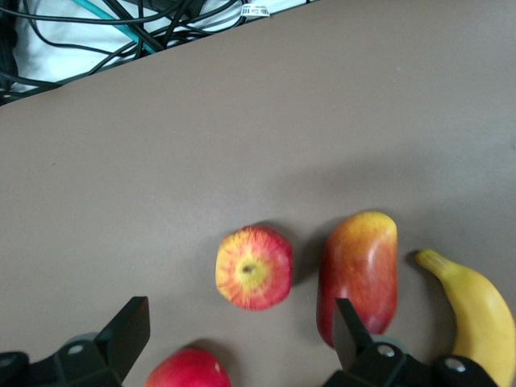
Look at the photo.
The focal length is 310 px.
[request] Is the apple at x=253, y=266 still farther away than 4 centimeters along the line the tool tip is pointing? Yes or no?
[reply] Yes.
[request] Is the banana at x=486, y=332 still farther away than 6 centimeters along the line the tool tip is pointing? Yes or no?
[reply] Yes.
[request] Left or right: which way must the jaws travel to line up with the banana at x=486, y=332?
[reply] Right.
